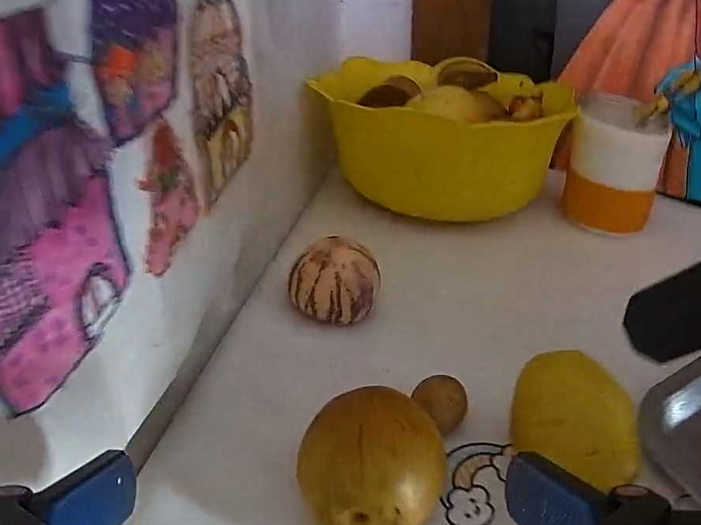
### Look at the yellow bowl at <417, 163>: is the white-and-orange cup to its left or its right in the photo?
Right

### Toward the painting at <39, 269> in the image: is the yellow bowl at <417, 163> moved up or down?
Down

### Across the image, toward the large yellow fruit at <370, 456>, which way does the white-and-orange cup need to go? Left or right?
Left

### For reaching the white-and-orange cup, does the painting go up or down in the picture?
Up

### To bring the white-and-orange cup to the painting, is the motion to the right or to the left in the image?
Left

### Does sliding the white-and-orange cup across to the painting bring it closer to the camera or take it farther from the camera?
Closer

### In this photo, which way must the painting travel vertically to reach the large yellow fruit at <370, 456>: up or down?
Down

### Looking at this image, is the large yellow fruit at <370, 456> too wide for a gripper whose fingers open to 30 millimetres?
Yes

